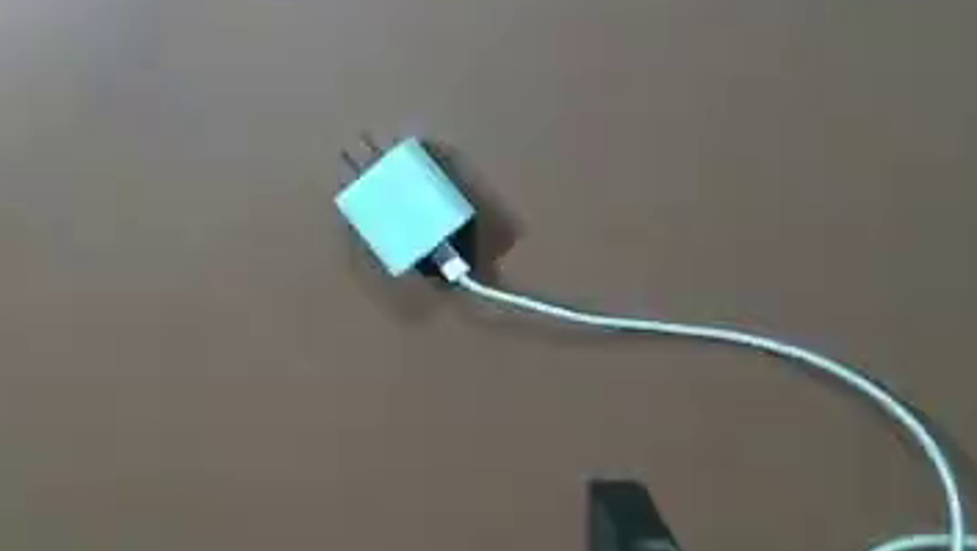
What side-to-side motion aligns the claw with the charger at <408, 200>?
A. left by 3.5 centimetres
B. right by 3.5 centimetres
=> B
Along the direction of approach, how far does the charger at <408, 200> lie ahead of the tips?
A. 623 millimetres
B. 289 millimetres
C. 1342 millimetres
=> B
